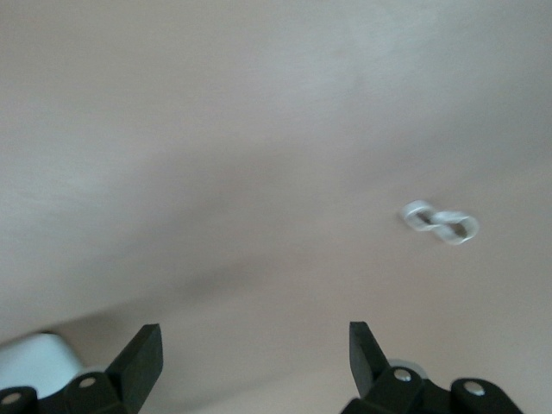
the surface at (516, 92) to the surface at (369, 166) dist: 152 millimeters.
the surface at (369, 166) z-depth: 328 millimeters.
distance camera to the surface at (478, 68): 306 millimeters.
nearer item, the surface at (461, 332) vs the surface at (40, 378): The surface at (40, 378).
